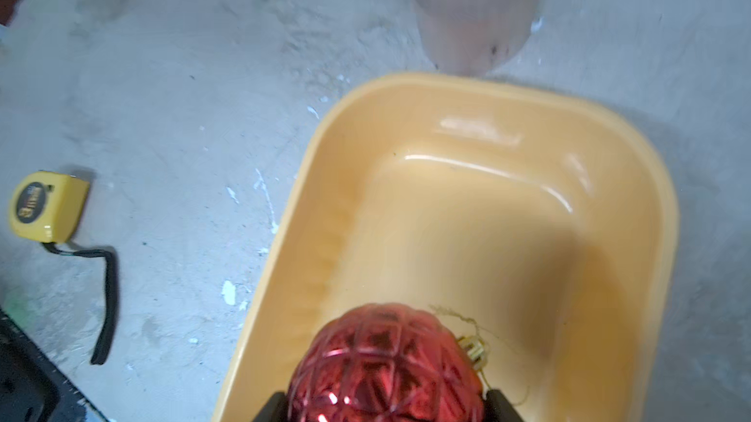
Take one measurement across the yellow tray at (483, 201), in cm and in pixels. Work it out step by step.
Real size ≈ 16.8 cm
Edge pixels: (265, 266), (655, 345)
Size in pixels = √((655 - 265)² + (345 - 266)²) = 398 px
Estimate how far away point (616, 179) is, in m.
0.150
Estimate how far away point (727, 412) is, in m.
0.160
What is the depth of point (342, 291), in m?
0.218
